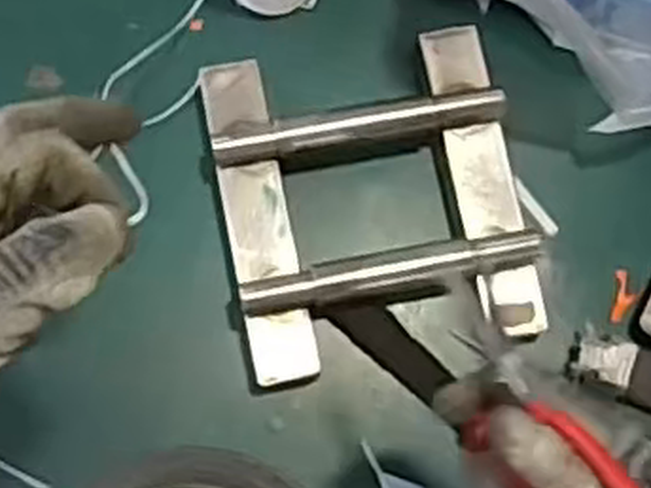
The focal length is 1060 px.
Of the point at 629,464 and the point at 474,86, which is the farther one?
the point at 474,86

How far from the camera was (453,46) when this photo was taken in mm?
659

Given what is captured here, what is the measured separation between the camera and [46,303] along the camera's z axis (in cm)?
30.8

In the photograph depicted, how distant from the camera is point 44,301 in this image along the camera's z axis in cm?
30.8

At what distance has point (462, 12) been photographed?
27.30 inches

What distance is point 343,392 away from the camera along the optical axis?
642mm

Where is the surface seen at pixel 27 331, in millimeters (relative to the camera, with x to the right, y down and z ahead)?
(-87, 26, 309)

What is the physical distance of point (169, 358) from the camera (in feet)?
2.114

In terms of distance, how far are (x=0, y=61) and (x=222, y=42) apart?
0.142m

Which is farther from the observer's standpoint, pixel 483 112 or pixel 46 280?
pixel 483 112

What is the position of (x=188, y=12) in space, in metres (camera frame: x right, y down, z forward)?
(-0.088, -0.148, 0.671)

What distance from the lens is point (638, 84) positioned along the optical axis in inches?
25.25

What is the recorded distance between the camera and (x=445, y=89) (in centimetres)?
65.3

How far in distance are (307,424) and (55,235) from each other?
13.97 inches

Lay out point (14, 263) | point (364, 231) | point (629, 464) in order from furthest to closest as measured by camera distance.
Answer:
point (364, 231) → point (629, 464) → point (14, 263)

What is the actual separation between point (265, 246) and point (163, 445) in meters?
0.133

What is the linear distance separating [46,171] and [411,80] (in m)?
0.391

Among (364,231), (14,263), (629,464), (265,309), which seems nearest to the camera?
(14,263)

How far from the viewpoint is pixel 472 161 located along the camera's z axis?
658 millimetres

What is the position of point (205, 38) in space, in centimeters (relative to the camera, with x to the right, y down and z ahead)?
(-7.7, -13.1, 67.0)

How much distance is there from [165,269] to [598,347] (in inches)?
10.31

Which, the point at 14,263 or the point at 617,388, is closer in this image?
the point at 14,263

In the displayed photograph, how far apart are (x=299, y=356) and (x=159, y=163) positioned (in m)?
0.146
